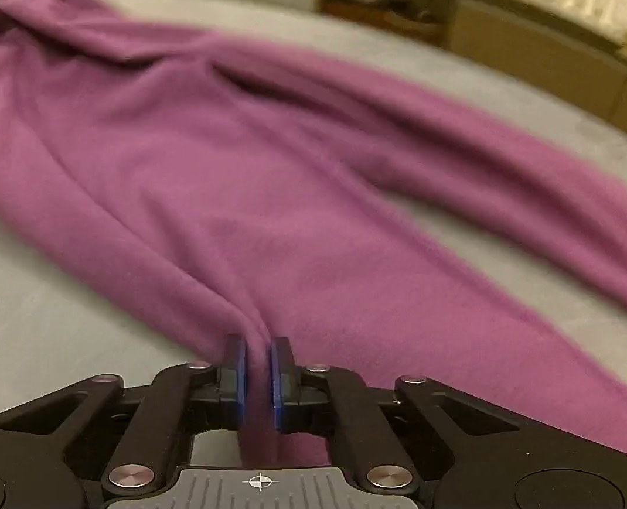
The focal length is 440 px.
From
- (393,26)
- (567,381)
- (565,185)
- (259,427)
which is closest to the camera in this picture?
(259,427)

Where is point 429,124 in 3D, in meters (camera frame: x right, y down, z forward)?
(0.072, -0.079, 0.255)

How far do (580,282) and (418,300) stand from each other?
0.128m

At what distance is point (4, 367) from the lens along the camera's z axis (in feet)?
0.498

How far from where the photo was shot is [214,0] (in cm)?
54.3

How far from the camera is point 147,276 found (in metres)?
0.157

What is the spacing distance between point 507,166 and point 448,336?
13.7 cm

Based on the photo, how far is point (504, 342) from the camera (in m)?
0.174

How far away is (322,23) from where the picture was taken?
1.602ft

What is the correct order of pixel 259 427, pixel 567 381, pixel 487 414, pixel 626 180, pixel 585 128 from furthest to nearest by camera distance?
pixel 585 128
pixel 626 180
pixel 567 381
pixel 259 427
pixel 487 414

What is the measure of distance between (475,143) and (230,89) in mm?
161

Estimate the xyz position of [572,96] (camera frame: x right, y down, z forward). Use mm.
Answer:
(776, -459, 1070)

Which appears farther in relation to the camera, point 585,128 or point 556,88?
point 556,88

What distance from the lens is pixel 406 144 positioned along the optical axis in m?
0.257

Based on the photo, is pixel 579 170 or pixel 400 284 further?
pixel 579 170

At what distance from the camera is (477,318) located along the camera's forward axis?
182 millimetres

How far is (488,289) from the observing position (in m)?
0.198

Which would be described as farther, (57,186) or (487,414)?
(57,186)

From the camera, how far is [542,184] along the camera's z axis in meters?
0.241

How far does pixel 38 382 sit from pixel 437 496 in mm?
164

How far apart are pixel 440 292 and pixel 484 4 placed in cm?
124.0

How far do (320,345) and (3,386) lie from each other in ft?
0.444

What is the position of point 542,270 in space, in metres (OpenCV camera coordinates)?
(0.133, 0.009, 0.229)
